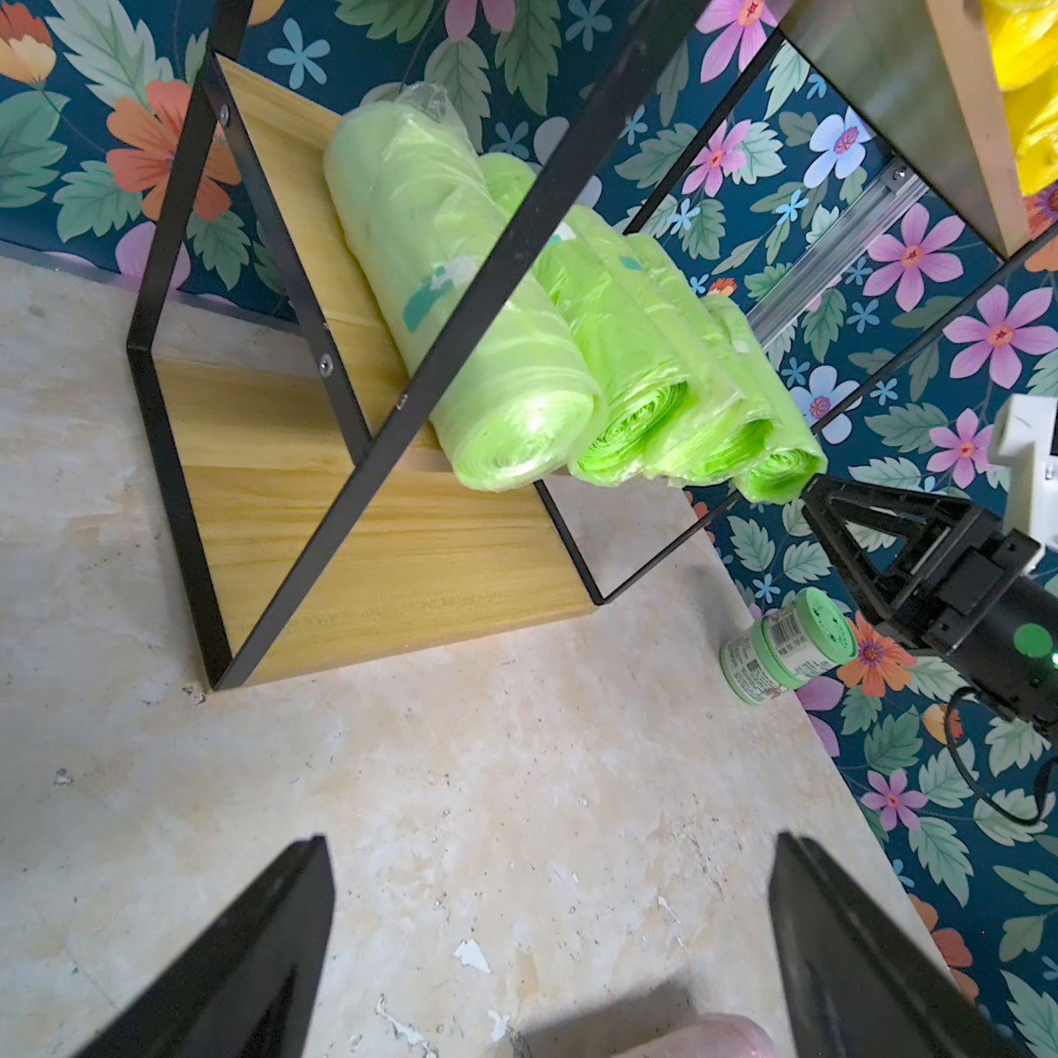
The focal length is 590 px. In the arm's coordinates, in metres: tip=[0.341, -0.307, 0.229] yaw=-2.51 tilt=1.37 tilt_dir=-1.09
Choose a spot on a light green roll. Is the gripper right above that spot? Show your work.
Light green roll: at (517, 416)
Where the gripper would land: below the picture
Gap right in the picture ≈ -0.015 m
Gap up in the picture ≈ 0.119 m
Picture right, in the arm's axes = (cos(yaw), sin(yaw)) = (cos(-2.51), sin(-2.51)) = (-0.807, -0.590)
Picture up, in the arm's axes = (-sin(yaw), cos(yaw)) = (0.590, -0.807)
Move = gap right × picture right + gap up × picture up = -0.015 × (-0.807, -0.590) + 0.119 × (0.590, -0.807) = (0.082, -0.087) m
New position = tip + move = (0.341, -0.307) + (0.082, -0.087) = (0.423, -0.394) m
Length of the move = √(0.082² + (-0.087)²) = 0.120 m
Lined up (within 0.02 m)? 0.120 ≥ 0.02, so no
